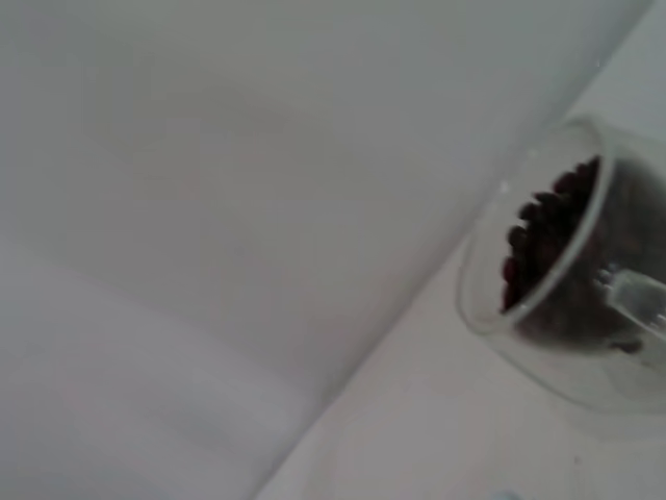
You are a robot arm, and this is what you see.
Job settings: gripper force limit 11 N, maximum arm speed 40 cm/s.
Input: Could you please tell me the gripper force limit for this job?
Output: 11 N
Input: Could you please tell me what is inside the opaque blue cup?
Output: The cup is clear rather than opaque blue, and it holds small dark reddish pieces.
Input: Which one is closer to the lens, the beans located at column 546, row 234 or the spot at pixel column 337, row 339, in this image?
Output: The beans located at column 546, row 234.
Input: how far the spot at pixel column 337, row 339 from the spot at pixel column 504, row 131
Give it in centimetres.
Output: 25.3 centimeters.
Input: What's the length of the vector from the spot at pixel column 34, row 165 to the beans located at column 546, row 234? Give it in centimetres.
Output: 44.7 centimeters.
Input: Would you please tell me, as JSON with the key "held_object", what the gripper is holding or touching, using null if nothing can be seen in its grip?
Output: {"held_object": null}
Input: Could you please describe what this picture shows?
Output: A blurry view of a clear cup with a handle, holding small dark reddish pieces that look like beans, on a pale surface.
